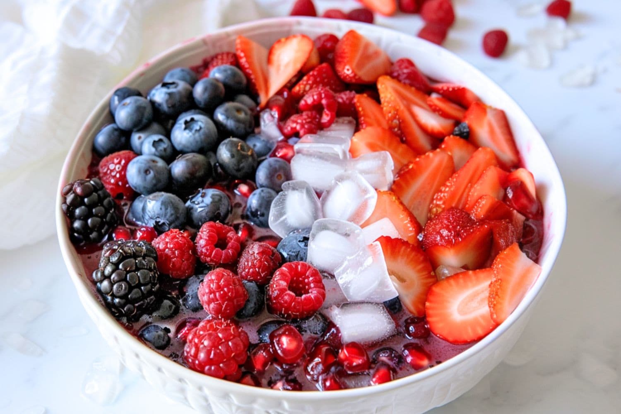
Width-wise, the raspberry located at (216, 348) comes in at 2 centimeters.
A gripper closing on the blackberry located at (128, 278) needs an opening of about 2 centimeters.
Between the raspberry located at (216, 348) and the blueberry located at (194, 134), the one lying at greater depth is the blueberry.
